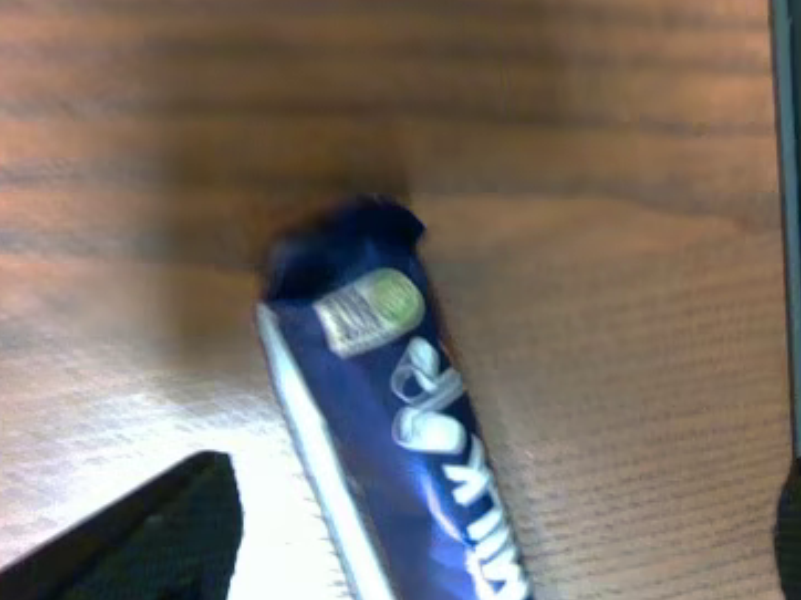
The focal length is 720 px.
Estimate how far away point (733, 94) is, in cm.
16.8
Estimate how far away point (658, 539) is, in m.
0.170
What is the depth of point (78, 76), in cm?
13.5
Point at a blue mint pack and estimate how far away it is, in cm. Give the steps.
Position in the image: (372, 395)
Opposite edges: (304, 460), (471, 410)
Size in the image = sqrt((471 - 304)**2 + (460 - 410)**2) = 174 px
Actual size ~ 3.3 cm
Distance = focal length * actual size / size in the image = 720 * 3.3 / 174 = 13.7 cm
